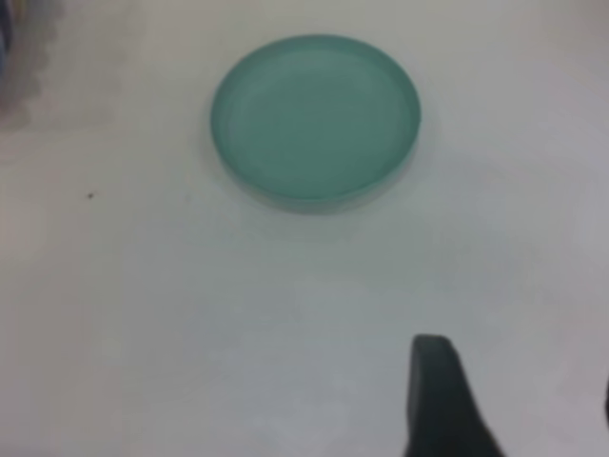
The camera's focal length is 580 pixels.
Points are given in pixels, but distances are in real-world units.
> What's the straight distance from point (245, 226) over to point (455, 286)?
7.6 inches.
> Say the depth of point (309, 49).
23.8 inches.
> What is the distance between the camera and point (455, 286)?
19.4 inches.
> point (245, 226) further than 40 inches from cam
No.
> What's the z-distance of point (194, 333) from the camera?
19.1 inches.
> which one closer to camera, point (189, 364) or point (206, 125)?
Point (189, 364).
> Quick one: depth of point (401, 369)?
18.3 inches.
